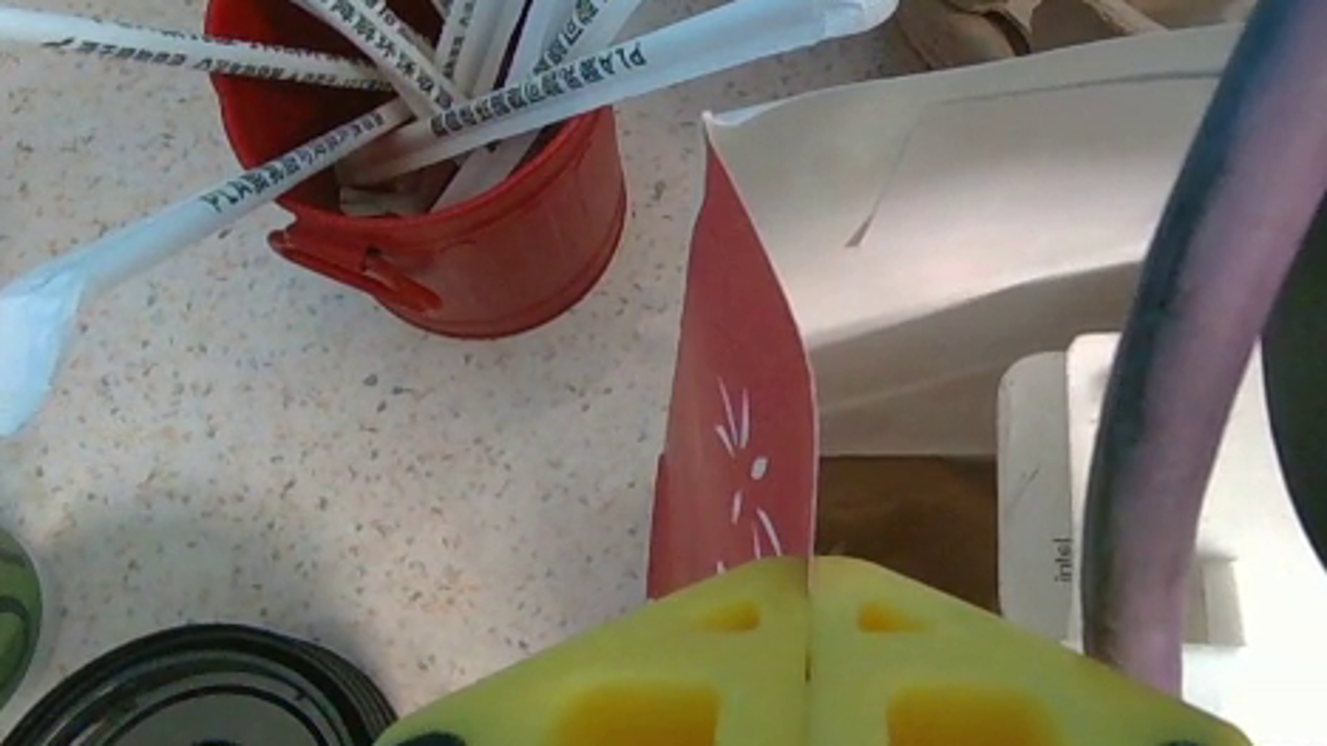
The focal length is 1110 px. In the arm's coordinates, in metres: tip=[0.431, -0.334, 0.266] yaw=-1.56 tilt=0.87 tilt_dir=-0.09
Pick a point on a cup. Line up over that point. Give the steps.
Cup: pixel (494, 265)
Going straight down, the gripper lands at: (714, 652)
Gap right in the image ≈ -0.061 m
Gap up in the image ≈ 0.091 m
Image right, in the arm's axes = (cos(yaw), sin(yaw)) = (cos(-1.56), sin(-1.56)) = (0.011, -1.000)
Image up, in the arm's axes = (-sin(yaw), cos(yaw)) = (1.000, 0.011)
Move = gap right · image right + gap up · image up = -0.061 · (0.011, -1.000) + 0.091 · (1.000, 0.011) = (0.090, 0.062) m
Goal = tip + move = (0.431, -0.334) + (0.090, 0.062) = (0.521, -0.272) m
Length of the move = √(0.090² + 0.062²) = 0.109 m
Lined up before the move (within 0.02 m)? 0.109 ≥ 0.02, so no
